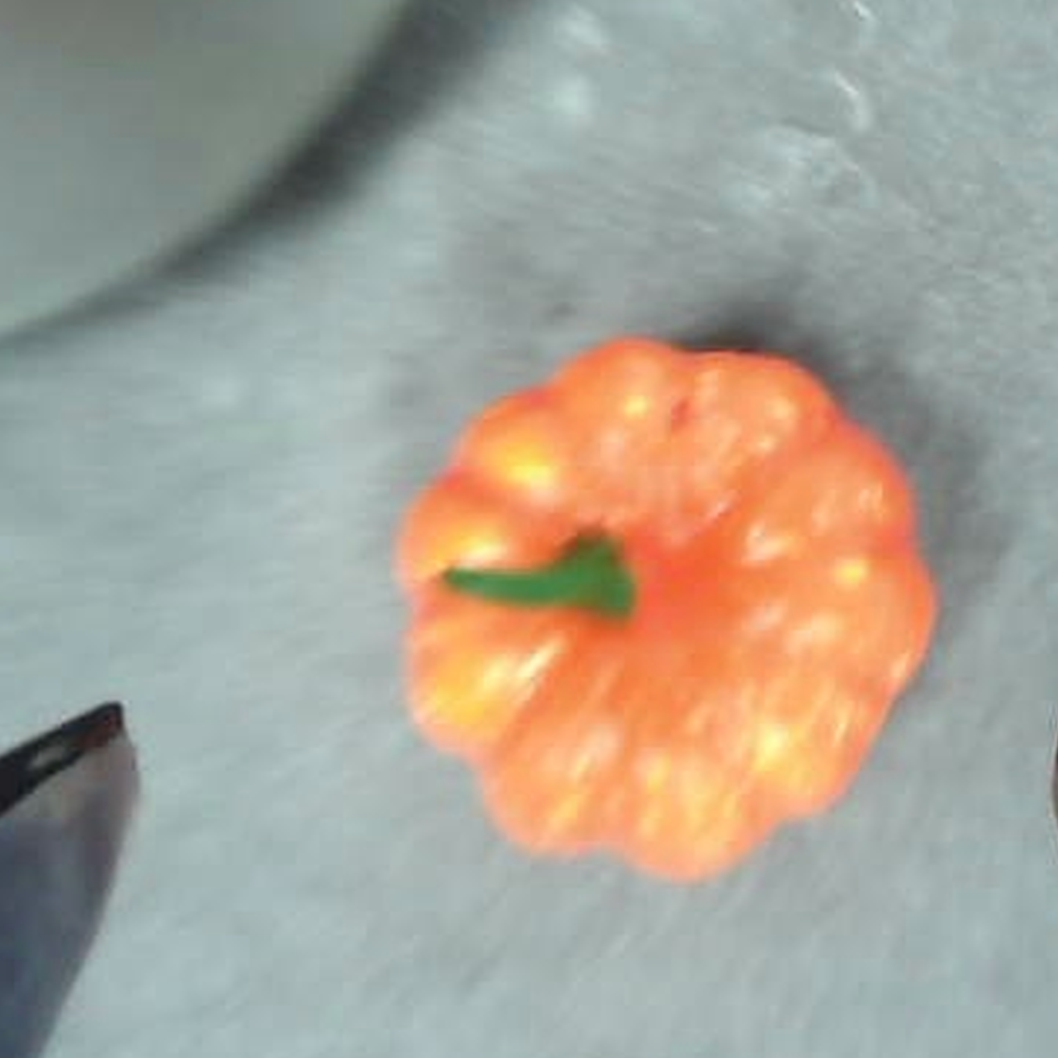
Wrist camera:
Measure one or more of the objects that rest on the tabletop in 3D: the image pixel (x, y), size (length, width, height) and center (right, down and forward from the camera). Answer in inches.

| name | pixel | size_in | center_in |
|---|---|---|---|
| orange toy pumpkin | [669, 605] | [3.0, 2.9, 2.6] | [0.8, 0.4, 8.2] |

